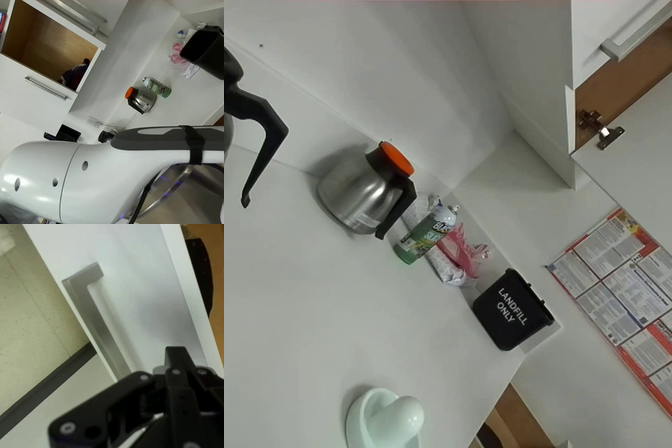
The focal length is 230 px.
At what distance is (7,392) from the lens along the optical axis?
88.6cm

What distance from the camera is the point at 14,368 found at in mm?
897

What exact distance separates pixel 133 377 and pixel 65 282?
4.05 inches

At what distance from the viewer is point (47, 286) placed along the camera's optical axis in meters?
0.95

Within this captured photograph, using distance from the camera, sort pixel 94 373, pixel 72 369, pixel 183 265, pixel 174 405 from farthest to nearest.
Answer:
pixel 72 369 → pixel 94 373 → pixel 183 265 → pixel 174 405

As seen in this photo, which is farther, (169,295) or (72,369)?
(72,369)

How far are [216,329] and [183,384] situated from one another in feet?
1.17

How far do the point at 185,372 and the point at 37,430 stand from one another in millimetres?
754

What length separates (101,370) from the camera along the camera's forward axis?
886mm

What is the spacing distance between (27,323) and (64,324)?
0.15m

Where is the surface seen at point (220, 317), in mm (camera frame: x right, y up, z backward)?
(213, 37, -431)

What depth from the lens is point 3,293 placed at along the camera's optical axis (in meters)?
0.86

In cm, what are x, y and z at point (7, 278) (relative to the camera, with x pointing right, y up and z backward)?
(-37.3, 20.9, -86.7)

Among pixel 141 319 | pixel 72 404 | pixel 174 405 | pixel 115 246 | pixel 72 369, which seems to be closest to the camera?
pixel 174 405

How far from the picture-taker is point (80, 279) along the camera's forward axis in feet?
0.62

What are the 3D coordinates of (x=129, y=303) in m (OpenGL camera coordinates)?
(0.015, 0.028, -0.197)

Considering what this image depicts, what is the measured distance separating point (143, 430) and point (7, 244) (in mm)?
921

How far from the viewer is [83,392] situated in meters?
0.82

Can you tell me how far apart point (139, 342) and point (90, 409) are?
0.12 metres

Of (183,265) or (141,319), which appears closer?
(183,265)

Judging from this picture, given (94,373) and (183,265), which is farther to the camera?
(94,373)

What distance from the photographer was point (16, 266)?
880 mm

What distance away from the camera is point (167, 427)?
0.277ft
